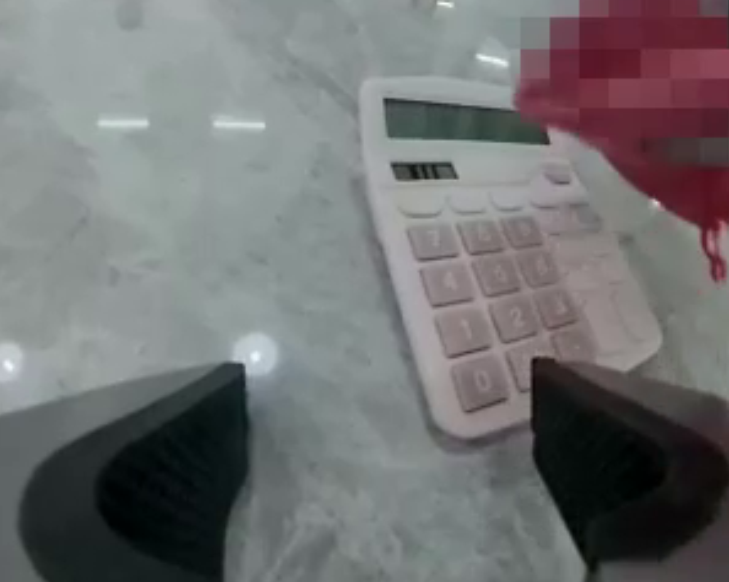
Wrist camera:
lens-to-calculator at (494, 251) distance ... 13.9 cm
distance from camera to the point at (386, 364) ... 13.0 cm
